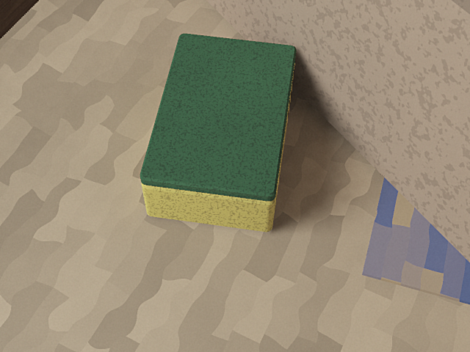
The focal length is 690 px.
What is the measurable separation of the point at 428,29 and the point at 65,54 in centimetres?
22.1

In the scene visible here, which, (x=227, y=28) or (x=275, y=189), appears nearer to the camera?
(x=275, y=189)

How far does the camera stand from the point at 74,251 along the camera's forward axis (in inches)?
13.10

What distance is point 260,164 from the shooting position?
32.0 cm

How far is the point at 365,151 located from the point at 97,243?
0.472 ft

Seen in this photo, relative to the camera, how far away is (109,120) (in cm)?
37.9

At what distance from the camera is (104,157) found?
0.365m

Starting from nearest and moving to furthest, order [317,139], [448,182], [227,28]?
[448,182], [317,139], [227,28]

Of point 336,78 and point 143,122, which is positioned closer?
point 336,78

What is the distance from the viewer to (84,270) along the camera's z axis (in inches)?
12.86

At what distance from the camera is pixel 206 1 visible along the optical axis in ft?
1.427

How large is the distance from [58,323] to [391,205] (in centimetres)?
17.0

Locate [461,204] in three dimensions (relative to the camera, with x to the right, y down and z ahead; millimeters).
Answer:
(102, 13, 312)

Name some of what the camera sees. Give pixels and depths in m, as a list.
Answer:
- sponge [220,133]: 0.331 m

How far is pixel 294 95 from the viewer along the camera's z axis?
15.37 inches

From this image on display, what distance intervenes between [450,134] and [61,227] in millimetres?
188

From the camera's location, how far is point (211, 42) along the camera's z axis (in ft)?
1.198

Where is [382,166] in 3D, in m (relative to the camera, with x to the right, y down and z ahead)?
(0.075, -0.005, 0.353)
